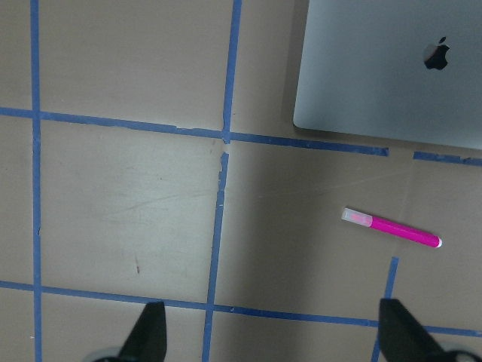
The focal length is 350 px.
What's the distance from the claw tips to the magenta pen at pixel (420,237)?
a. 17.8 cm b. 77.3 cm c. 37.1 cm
c

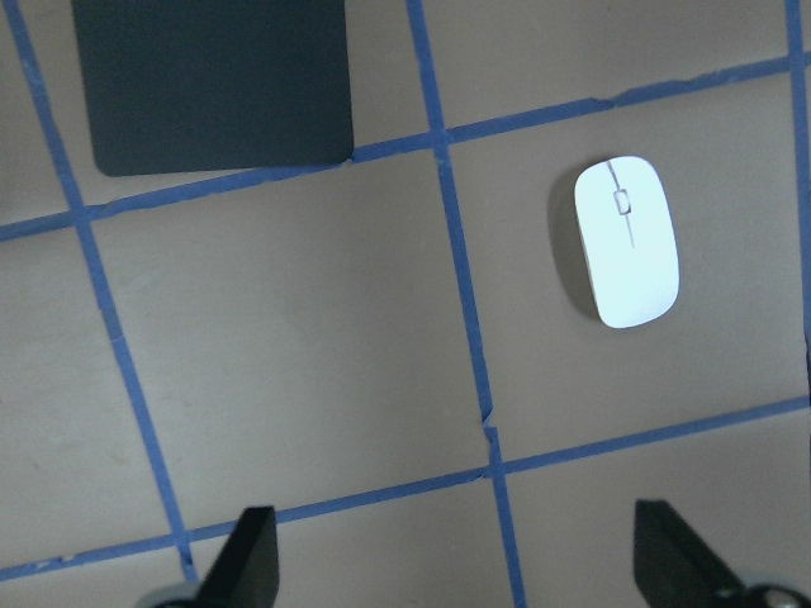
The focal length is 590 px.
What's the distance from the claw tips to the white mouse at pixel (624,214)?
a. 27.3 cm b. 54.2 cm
a

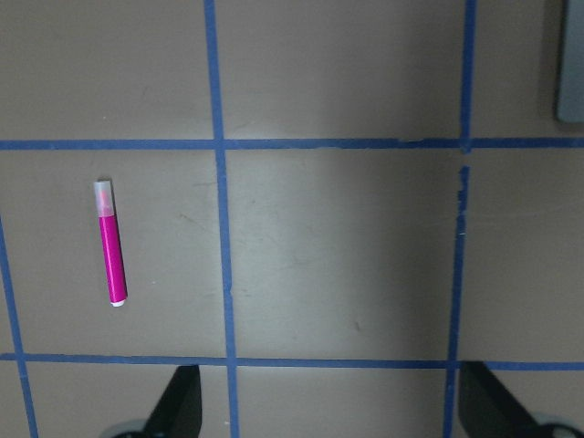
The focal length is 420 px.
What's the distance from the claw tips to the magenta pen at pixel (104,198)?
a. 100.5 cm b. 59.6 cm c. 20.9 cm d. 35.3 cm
d

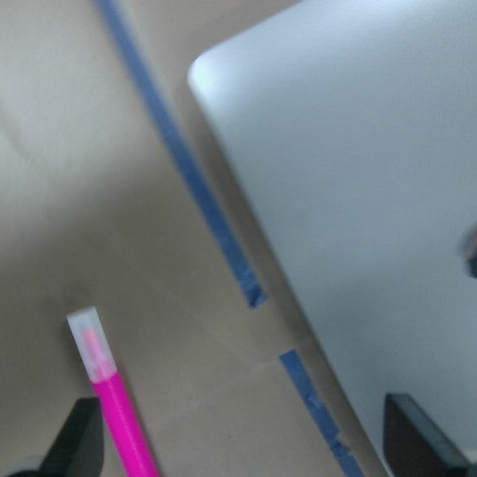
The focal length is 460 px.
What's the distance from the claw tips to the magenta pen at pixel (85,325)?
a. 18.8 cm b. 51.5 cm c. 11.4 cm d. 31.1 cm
c

